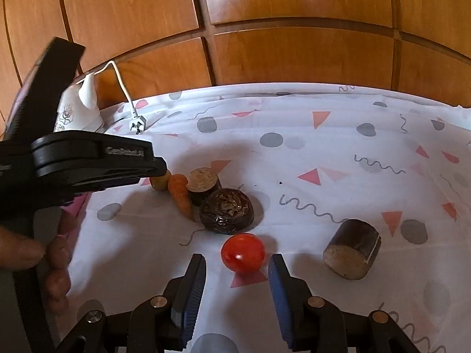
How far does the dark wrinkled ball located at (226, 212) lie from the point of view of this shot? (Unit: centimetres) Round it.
~17 centimetres
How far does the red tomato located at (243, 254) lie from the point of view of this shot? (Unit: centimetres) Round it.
~14 centimetres
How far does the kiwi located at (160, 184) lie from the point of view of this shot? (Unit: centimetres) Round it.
~22 centimetres
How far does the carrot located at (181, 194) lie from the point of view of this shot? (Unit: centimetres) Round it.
~21 centimetres
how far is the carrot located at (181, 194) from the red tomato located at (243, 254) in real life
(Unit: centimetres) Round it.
~9 centimetres
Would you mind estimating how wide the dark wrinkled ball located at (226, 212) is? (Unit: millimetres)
~45 millimetres
